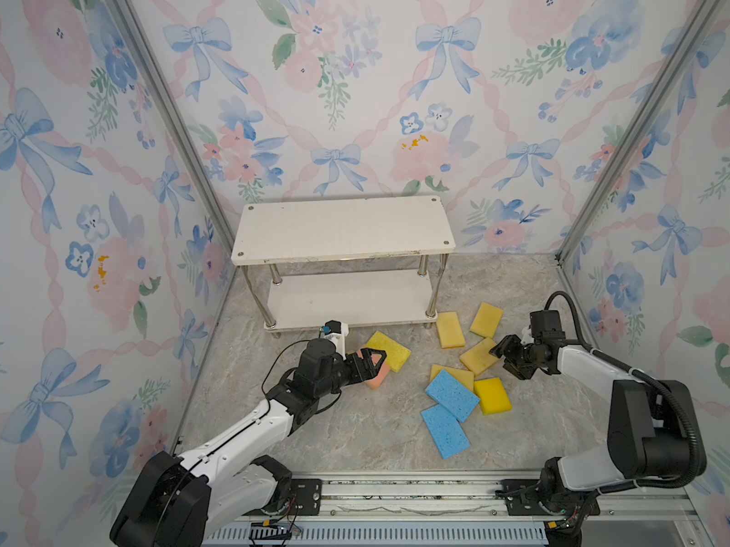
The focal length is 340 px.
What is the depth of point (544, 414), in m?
0.877
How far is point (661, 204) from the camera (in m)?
0.831
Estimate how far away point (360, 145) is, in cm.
95.6
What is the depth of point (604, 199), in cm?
104.4
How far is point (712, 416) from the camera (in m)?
0.700
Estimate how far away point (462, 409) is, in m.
0.852
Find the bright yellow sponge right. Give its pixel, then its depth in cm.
(493, 397), 87.9 cm
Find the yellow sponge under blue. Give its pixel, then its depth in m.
(464, 378), 0.926 m
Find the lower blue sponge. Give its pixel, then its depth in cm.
(447, 433), 83.3 cm
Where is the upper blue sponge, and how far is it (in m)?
(451, 395), 0.872 m
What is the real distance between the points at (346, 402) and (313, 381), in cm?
29.1
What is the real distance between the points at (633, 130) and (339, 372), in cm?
96.8
